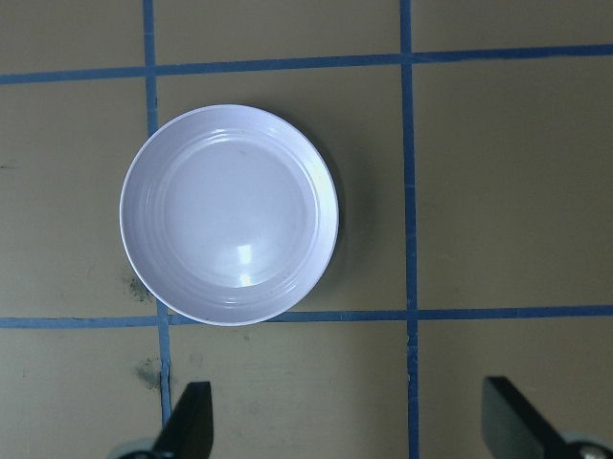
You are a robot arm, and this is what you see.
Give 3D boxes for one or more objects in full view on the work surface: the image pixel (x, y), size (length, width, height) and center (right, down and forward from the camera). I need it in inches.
- white plate: [229, 213]; [7.6, 7.6, 1.0]; [-2.8, -0.5, 16.3] in

